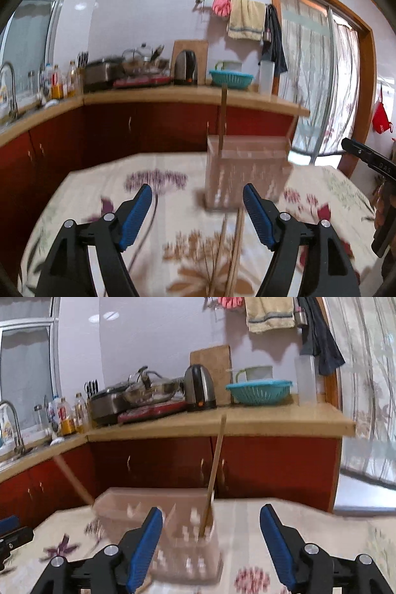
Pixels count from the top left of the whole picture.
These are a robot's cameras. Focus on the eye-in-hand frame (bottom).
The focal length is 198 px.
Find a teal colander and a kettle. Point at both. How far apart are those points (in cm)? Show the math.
Teal colander: at (259, 391), depth ≈ 75.0 cm
Kettle: at (198, 393), depth ≈ 85.9 cm
Offset in the image plane ≈ 24.8 cm
Depth offset = 85.9 − 75.0 = 10.9 cm
Distance = √(offset in the image plane² + depth offset²) = √(24.8² + 10.9²) = 27.1 cm
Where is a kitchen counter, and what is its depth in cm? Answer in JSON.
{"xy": [241, 425], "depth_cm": 51.7}
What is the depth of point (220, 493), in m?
0.647
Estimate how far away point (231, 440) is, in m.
0.562
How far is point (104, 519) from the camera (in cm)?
25.5
